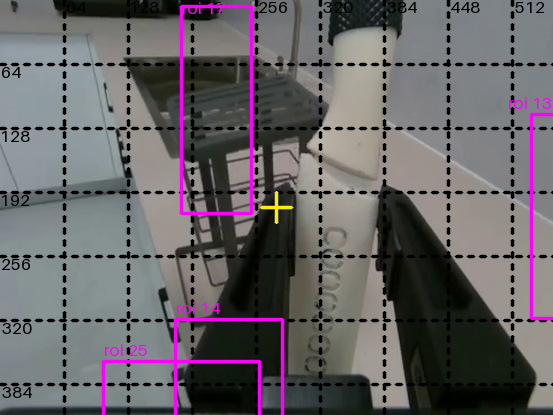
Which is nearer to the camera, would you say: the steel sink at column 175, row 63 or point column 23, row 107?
the steel sink at column 175, row 63
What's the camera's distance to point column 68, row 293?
143 cm
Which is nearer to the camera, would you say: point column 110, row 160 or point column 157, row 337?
point column 157, row 337
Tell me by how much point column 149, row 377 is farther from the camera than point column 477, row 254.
66 cm
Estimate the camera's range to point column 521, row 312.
39 cm
